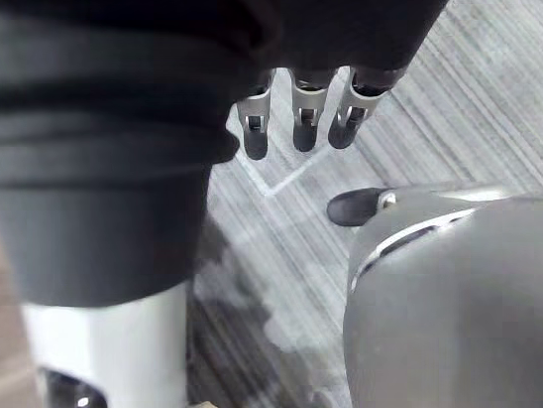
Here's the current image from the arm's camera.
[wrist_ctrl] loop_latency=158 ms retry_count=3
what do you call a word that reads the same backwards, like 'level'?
a palindrome
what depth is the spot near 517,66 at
The distance between the lens and the spot near 517,66 is 0.475 metres.
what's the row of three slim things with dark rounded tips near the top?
Those are fingers of a robotic hand.
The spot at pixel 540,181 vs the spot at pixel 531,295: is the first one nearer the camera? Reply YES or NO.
NO
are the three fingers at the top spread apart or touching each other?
Apart
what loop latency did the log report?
The log reported a loop latency of 158 ms.
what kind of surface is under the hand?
a grey surface with streaky lines
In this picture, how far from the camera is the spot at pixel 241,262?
The range from the camera to the spot at pixel 241,262 is 0.598 metres.
